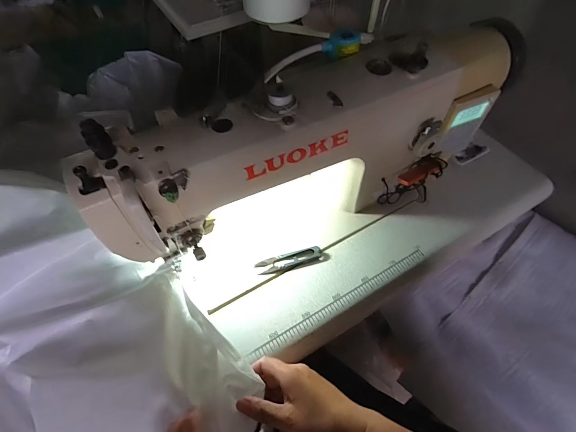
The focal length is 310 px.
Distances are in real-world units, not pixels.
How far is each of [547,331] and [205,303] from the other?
65.8cm

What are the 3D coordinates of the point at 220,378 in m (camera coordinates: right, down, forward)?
(-0.076, 0.183, 0.350)

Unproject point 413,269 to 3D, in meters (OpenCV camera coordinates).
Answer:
(0.192, 0.082, 0.477)

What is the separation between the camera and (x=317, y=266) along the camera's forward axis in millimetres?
467

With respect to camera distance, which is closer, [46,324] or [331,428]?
[331,428]

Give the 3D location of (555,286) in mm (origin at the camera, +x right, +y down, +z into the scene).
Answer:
(562, 148, 655)

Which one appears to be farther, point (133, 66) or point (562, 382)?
point (133, 66)

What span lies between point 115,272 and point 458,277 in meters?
0.642

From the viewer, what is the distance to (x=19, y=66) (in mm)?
1310

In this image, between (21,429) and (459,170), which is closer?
(21,429)

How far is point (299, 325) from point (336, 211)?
20.4cm

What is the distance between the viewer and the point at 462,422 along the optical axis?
617 millimetres

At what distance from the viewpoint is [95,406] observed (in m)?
0.331

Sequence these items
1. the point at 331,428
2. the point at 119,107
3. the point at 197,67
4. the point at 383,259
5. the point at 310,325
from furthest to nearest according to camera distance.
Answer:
the point at 197,67
the point at 119,107
the point at 383,259
the point at 310,325
the point at 331,428

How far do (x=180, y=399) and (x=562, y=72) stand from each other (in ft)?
3.336

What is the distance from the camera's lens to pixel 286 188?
564 mm

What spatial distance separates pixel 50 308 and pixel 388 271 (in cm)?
46.3

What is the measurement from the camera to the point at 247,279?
0.457 m

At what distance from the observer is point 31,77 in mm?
1407

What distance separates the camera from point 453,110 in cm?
42.2

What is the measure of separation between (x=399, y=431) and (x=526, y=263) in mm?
563

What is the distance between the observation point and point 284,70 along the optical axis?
16.20 inches

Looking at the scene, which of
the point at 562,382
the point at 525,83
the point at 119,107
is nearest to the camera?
the point at 562,382
